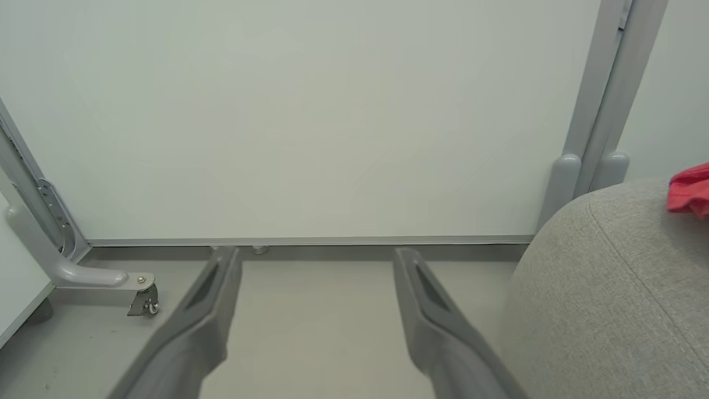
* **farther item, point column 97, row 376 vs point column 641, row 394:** Point column 97, row 376
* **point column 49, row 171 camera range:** 64 cm
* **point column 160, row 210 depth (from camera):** 68 cm
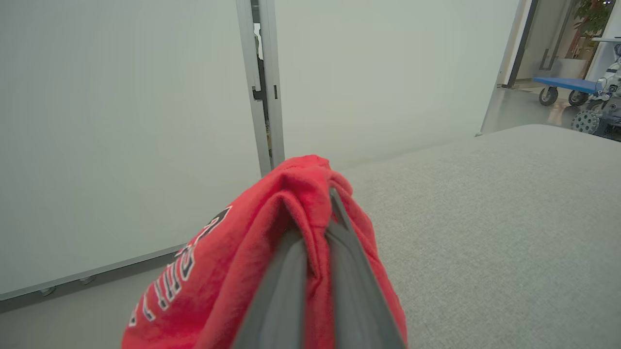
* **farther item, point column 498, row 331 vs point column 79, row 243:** Point column 79, row 243
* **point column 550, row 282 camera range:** 23 cm
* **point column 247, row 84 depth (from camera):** 56 cm
